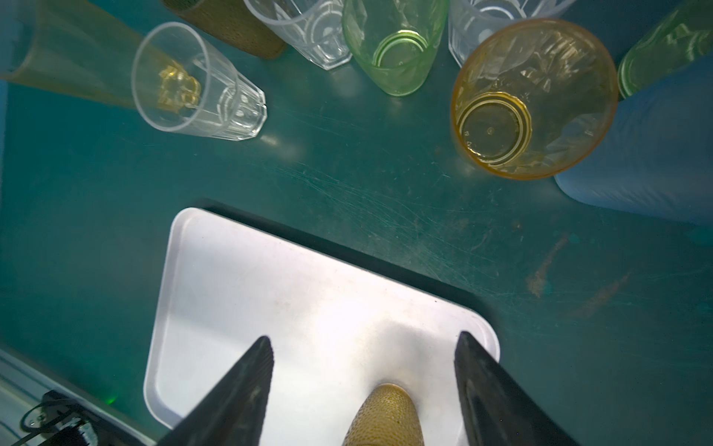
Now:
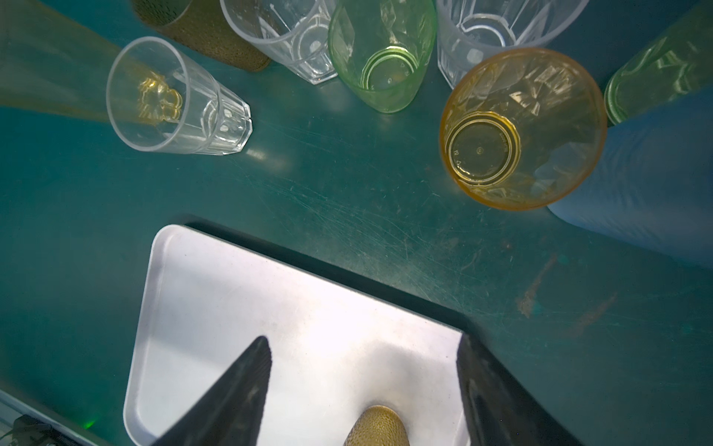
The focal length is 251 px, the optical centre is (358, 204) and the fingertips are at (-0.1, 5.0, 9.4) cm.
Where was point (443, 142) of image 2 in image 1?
[454, 120]
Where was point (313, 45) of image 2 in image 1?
[326, 30]
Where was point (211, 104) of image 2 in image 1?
[227, 91]
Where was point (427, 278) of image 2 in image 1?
[437, 258]
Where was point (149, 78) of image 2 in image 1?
[170, 66]
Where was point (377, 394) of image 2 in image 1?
[387, 372]
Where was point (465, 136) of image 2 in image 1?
[476, 117]
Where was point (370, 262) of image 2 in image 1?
[381, 243]
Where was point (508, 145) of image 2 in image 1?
[519, 125]
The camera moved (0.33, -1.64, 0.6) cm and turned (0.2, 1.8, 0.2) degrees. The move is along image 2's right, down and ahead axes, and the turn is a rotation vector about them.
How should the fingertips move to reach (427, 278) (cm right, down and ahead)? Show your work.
Match in image 1: (437, 258)
Lens distortion: small, but non-square pixels can throw off triangulation
Estimated depth ≈ 24.2 cm
Right of the camera ≈ 6.7 cm
Down from the camera ≈ 6.7 cm
From the fingertips = (right, down, depth) − fingertips = (6.7, 6.7, 24.2) − (-0.1, 5.0, 9.4) = (6.8, 1.7, 14.8) cm
Between the fingers? no
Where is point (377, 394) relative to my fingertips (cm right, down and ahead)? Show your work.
Match in image 1: (387, 372)
Lens distortion: small
With the camera's turn undone = (387, 372) rotated by (-0.2, -1.8, -0.2) degrees = (380, 373)
Disparity in y = 373 − 394 = -21 px
Pixels from centre = 373 − 204 = 169 px
Depth = (focal length × move down − pixels from centre × move ahead) ÷ disparity = (251 × (-1.64) − 169 × 0.6) ÷ (-21) = (-411.64 − 101.4) ÷ (-21) = -513.04 ÷ (-21) = 24.4 cm
Right of the camera ≈ 1.9 cm
Down from the camera ≈ 17.3 cm
From the fingertips = (right, down, depth) − fingertips = (1.9, 17.3, 24.4) − (-0.1, 5.0, 9.4) = (2.0, 12.3, 15.0) cm
Between the fingers? no
